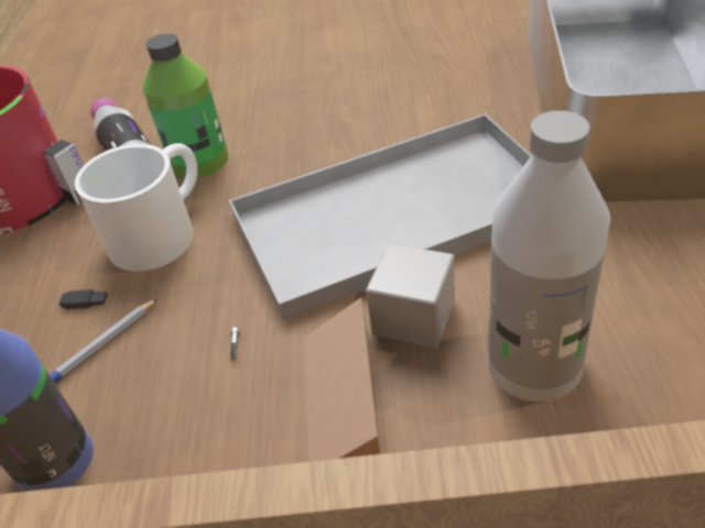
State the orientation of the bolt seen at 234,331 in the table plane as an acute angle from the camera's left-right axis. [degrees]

86°

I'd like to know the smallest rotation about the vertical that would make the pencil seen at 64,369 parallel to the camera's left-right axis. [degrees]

49°

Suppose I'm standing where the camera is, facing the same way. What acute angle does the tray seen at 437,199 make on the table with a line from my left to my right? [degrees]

23°

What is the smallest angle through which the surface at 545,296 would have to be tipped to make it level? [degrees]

90°

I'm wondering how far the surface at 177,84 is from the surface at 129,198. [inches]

5.6 inches

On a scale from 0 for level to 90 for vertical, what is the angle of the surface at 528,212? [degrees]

63°

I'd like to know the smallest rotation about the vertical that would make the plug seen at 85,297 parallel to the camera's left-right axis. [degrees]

1°

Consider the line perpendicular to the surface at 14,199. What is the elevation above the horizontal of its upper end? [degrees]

0°

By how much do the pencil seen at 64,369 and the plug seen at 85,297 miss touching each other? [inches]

1.3 inches

